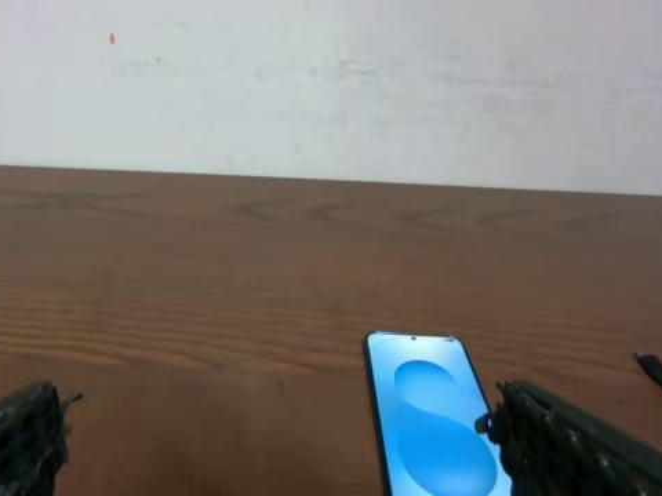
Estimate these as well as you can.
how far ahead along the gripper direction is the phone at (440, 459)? 4.2in
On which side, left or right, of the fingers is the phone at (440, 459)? right
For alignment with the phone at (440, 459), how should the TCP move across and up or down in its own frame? 3.8in right; 5.9in down
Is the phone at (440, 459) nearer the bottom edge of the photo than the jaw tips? yes
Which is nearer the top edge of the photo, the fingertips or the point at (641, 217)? the point at (641, 217)
